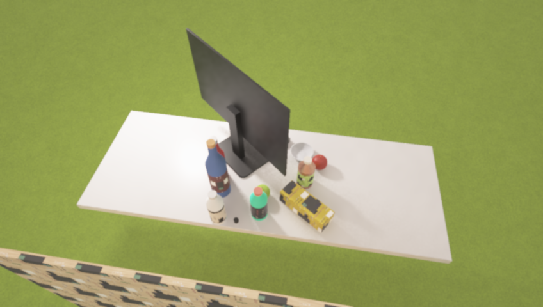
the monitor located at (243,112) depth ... 118 cm
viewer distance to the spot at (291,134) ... 150 cm
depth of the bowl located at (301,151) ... 144 cm
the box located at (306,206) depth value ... 120 cm
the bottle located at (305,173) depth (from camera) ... 123 cm
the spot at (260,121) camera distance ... 111 cm
